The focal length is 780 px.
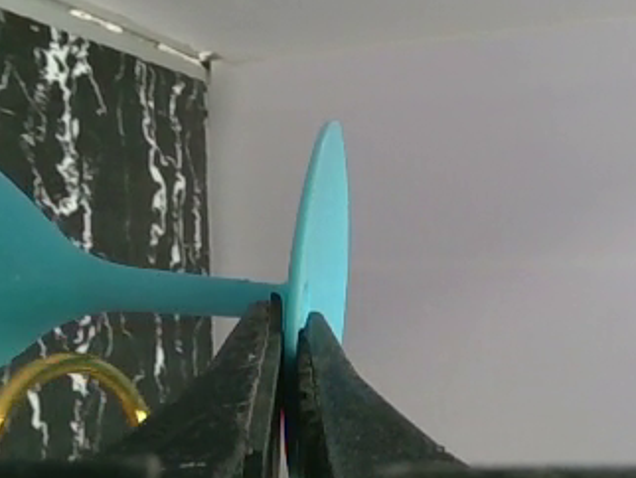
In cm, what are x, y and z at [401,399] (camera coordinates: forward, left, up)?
(83.6, -8.9, -17.1)

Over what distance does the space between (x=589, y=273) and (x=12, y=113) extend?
54.7 centimetres

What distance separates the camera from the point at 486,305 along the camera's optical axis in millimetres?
803

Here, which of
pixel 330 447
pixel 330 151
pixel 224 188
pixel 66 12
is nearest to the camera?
pixel 330 447

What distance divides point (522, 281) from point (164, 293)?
67.7 cm

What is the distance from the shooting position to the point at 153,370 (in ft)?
2.48

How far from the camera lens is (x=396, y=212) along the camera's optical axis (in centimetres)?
84.5

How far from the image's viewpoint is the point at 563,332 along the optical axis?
2.533 ft

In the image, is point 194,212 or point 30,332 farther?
point 194,212

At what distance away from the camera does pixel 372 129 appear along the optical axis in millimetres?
860

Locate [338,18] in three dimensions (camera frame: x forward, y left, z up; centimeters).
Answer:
(77.2, -2.1, 22.2)

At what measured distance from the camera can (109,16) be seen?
690 mm

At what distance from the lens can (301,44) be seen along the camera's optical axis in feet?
2.82

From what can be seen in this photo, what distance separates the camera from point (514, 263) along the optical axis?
0.79m

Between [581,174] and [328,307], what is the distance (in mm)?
663

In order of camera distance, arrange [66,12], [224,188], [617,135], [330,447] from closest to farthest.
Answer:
[330,447] < [66,12] < [617,135] < [224,188]

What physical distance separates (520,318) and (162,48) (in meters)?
0.46

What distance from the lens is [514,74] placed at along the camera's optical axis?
80.2 centimetres

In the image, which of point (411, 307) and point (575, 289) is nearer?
point (575, 289)

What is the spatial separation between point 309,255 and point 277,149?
0.77 meters

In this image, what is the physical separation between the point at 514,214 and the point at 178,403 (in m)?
0.74

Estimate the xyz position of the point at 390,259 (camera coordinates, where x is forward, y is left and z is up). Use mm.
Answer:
(845, -78, -22)
